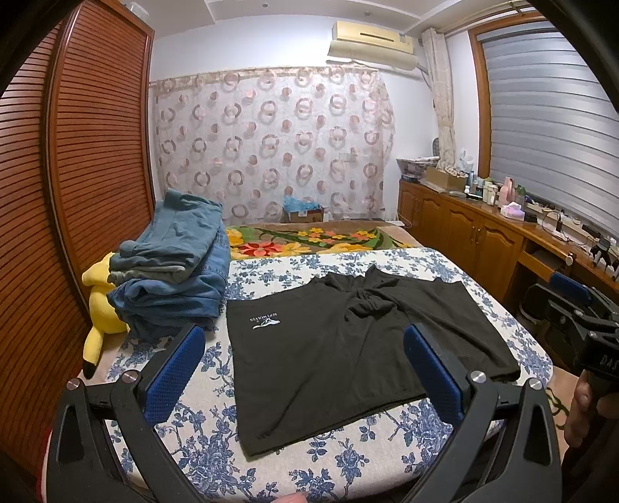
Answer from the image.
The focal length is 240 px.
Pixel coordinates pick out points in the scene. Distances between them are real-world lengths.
The distance of the spot at pixel [305, 461] from the spot at pixel [382, 218] is about two hundred thirty-one centimetres.
The distance of the spot at pixel [302, 115] from the spot at pixel [361, 65] is about eighty centimetres.
The distance of the spot at pixel [288, 387] from the spot at pixel [122, 169] is about one hundred eleven centimetres.
Between the spot at pixel [302, 115] and the spot at pixel [305, 461], the nearer to the camera turns out to be the spot at pixel [305, 461].
Compared with the spot at pixel [288, 387], the spot at pixel [361, 65] is farther from the lens by one hundred thirty-nine centimetres.
The scene depth at the spot at pixel [364, 77] is one hundred sixty-nine centimetres.
Looking through the camera, the spot at pixel [382, 218] is about two hundred twenty-five centimetres away.
